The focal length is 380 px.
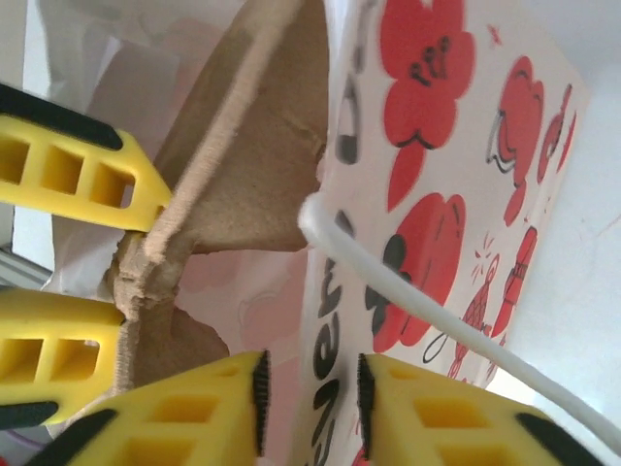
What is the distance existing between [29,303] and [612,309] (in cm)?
33.9

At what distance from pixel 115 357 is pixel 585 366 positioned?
12.57 inches

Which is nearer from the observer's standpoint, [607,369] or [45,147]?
[45,147]

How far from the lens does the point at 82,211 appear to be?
0.09 metres

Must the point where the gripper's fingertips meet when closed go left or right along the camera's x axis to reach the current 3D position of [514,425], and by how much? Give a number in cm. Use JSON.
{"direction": "right", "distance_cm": 3.1}

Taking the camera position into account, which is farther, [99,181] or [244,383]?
[99,181]

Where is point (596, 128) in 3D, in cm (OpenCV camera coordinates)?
(20.5, -7.4, 26.8)

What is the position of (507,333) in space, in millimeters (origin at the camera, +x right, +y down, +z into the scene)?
(152, 76, 288)

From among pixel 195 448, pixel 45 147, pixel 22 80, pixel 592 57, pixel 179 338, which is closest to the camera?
pixel 195 448

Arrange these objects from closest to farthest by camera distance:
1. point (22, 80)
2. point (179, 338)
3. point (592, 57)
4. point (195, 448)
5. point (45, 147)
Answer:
point (195, 448) < point (45, 147) < point (179, 338) < point (592, 57) < point (22, 80)

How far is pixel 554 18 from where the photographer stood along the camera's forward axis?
276mm

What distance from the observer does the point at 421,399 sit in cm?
6.9

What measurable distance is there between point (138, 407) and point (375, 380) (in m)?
0.04

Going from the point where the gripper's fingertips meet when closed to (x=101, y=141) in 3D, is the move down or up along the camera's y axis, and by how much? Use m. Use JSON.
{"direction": "up", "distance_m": 0.057}

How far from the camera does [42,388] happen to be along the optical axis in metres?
0.09

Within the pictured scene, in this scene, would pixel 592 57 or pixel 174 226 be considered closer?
pixel 174 226

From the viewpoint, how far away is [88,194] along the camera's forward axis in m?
0.09

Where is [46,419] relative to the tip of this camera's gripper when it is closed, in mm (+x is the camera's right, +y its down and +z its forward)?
(-67, 13, 0)

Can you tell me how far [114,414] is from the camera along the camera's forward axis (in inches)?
2.44

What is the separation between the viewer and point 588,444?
0.924ft

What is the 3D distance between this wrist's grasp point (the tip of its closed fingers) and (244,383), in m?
0.03

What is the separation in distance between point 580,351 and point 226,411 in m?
0.31

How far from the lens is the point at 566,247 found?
0.28 metres

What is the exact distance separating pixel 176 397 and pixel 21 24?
0.77 metres

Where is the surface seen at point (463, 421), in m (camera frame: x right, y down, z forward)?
(0.028, 0.034, 0.068)

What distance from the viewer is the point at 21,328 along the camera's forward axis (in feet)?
0.30

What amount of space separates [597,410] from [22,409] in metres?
0.35
